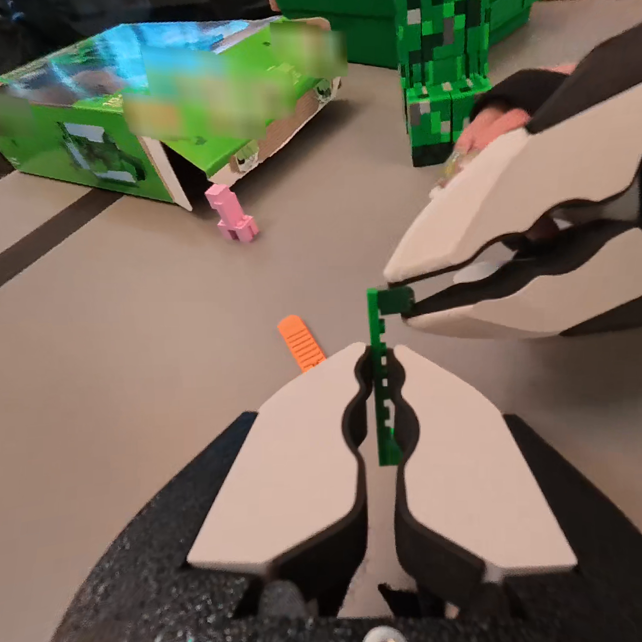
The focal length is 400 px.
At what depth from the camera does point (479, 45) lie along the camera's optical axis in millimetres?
328

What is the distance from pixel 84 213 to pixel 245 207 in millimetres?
166

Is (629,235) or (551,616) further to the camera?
(629,235)

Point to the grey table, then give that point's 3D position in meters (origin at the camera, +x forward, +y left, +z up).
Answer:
(112, 364), at (0.279, 0.131, -0.032)

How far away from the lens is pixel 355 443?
0.101 m

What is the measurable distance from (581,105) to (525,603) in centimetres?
12.9

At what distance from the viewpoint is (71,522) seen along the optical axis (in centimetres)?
20.4

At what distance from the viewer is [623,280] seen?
0.127m

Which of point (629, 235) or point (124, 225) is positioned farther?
point (124, 225)

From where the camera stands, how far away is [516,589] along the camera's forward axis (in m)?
0.051

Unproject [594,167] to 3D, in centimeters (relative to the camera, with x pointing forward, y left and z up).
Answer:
(11.8, -8.4, 4.6)

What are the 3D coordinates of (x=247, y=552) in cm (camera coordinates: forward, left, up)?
(6.2, 1.2, -3.8)

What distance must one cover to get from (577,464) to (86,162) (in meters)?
0.480

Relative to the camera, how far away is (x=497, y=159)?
117mm

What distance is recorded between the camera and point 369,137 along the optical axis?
0.423 m

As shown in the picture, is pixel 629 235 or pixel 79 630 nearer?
pixel 79 630

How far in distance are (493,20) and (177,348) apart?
19.77 inches

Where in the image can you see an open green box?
(153, 118)

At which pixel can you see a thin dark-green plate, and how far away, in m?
(382, 395), 0.129 m

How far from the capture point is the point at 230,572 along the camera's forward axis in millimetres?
60
